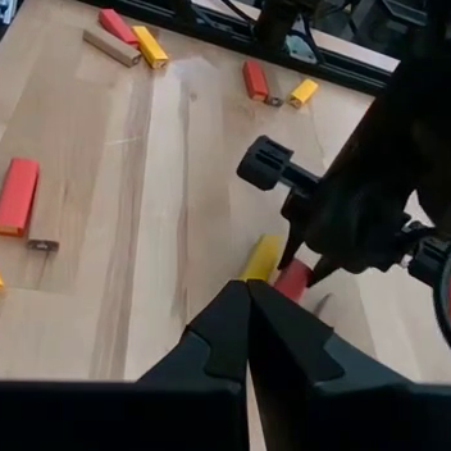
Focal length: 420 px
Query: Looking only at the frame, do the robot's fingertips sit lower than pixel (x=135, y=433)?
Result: no
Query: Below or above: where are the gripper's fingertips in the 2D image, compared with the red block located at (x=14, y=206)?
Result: below
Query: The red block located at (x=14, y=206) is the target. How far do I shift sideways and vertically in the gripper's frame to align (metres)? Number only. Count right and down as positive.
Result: [-0.169, 0.050]
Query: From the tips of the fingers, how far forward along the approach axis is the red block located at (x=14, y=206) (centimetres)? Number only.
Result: 22.3
